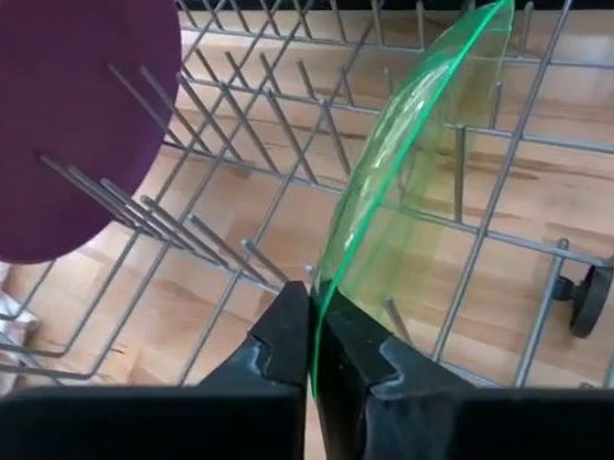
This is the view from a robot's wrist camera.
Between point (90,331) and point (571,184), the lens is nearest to point (571,184).
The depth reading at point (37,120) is 8.2 inches.
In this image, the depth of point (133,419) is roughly 1.3 inches.
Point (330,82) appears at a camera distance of 15.1 inches.
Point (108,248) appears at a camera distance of 14.9 inches.
